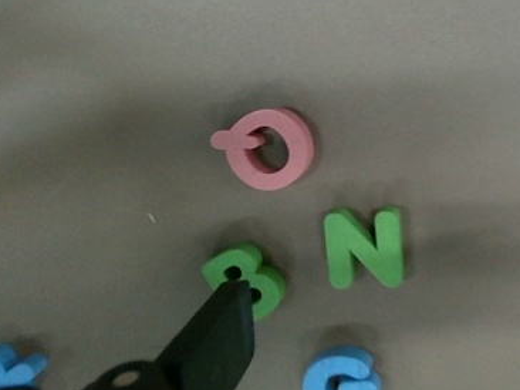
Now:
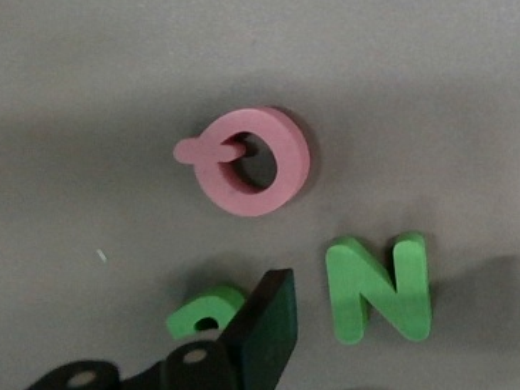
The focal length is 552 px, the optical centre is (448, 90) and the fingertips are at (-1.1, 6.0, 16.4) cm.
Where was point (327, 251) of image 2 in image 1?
[325, 218]
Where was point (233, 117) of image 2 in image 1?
[256, 115]
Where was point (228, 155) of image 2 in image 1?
[251, 144]
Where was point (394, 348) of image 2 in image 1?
[376, 291]
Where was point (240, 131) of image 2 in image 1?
[261, 126]
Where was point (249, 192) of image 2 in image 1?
[267, 172]
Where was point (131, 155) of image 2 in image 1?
[176, 141]
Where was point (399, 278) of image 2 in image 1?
[379, 240]
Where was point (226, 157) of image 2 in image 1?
[250, 145]
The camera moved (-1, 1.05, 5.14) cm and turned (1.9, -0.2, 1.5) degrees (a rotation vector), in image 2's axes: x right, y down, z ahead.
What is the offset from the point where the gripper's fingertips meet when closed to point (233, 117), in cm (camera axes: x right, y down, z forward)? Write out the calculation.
Match in image 1: (256, 115)
Lens distortion: small
Without the rotation = (256, 115) rotated by (-1.9, 0.2, -1.5) degrees = (259, 138)
Parallax in x = 259 - 233 = 26 px
Pixels from centre = 259 - 448 = -189 px
Depth = (focal length · move right - pixels from centre · move ahead) / parallax = (552 · (-1) - (-189) · 5.14) / 26 = (-552 - (-971.46)) / 26 = 419.46 / 26 = 16.1 cm
Right of the camera = (x - centre x) · depth / focal length = (233 - 448) · 16.1 / 552 = -6.3 cm
Down from the camera = (y - centre y) · depth / focal length = (117 - 90) · 16.1 / 552 = 0.8 cm
From the fingertips = (right, down, depth) - fingertips = (-6.3, 0.8, 16.1) - (-1.1, 6.0, 16.4) = (-5.2, -5.2, -0.3) cm
Between the fingers? no
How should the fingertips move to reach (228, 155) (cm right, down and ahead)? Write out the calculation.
Match in image 1: (251, 144)
Lens distortion: small
Without the rotation = (251, 144) rotated by (-1.9, 0.2, -1.5) degrees = (254, 168)
Parallax in x = 254 - 228 = 26 px
Pixels from centre = 254 - 448 = -194 px
Depth = (focal length · move right - pixels from centre · move ahead) / parallax = (552 · (-1) - (-194) · 5.14) / 26 = (-552 - (-997.16)) / 26 = 445.16 / 26 = 17.1 cm
Right of the camera = (x - centre x) · depth / focal length = (228 - 448) · 17.1 / 552 = -6.8 cm
Down from the camera = (y - centre y) · depth / focal length = (155 - 90) · 17.1 / 552 = 2.0 cm
From the fingertips = (right, down, depth) - fingertips = (-6.8, 2.0, 17.1) - (-1.1, 6.0, 16.4) = (-5.7, -4.0, 0.7) cm
Between the fingers? no
